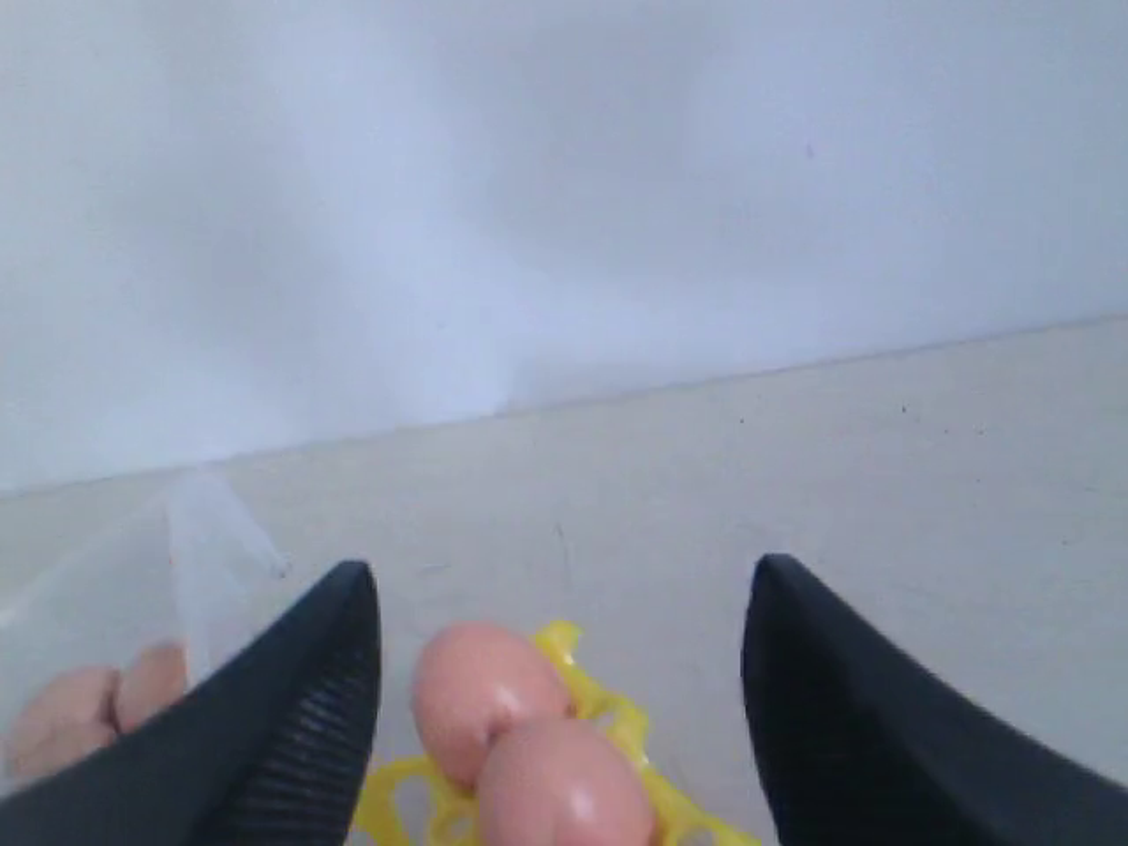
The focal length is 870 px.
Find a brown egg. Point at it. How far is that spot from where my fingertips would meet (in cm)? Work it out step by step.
Where the fingertips would meet: pixel (557, 616), depth: about 12.0 cm
Brown egg: pixel (483, 679), depth: about 24.5 cm
Ahead = object depth - fingertip depth = 24.5 - 12.0 = 12.5 cm
Right of the fingertips: about -2.1 cm
Down from the fingertips: about 5.1 cm
Distance = sqrt(ahead^2 + right^2 + down^2) = sqrt(12.5^2 + (-2.1)^2 + 5.1^2) = 13.7 cm
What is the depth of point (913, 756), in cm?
7.3
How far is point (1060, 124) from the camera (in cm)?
31.2
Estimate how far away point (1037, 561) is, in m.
0.269
